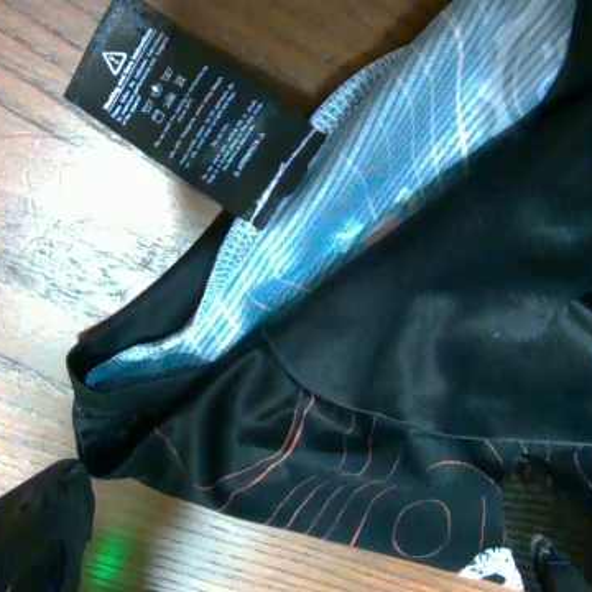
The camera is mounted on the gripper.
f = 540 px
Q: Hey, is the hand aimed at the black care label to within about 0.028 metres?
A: no
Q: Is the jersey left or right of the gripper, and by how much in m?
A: right 0.058
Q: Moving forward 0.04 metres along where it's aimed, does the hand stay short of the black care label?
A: yes
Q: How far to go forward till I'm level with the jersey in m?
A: 0.075
